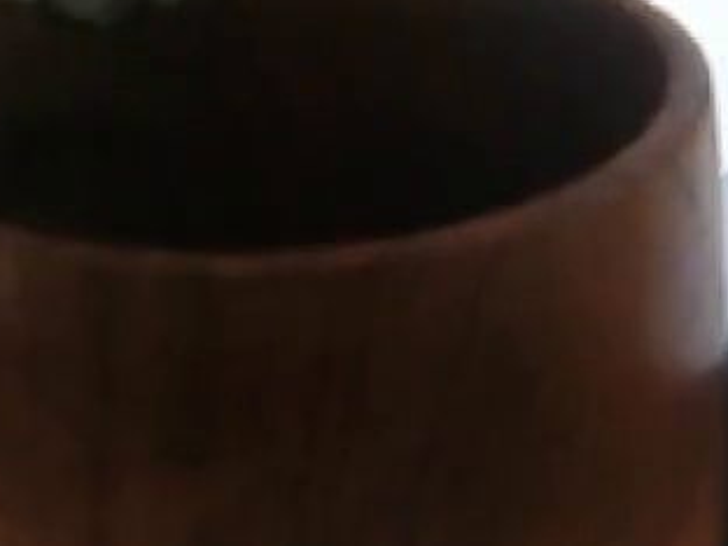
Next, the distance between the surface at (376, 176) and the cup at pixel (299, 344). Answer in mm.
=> 65
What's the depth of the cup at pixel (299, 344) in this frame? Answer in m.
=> 0.069
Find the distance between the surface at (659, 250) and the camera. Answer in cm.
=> 8.1
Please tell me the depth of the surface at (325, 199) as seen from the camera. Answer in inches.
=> 5.3
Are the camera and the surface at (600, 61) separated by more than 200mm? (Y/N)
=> N.
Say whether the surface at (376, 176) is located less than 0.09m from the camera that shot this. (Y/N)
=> N.
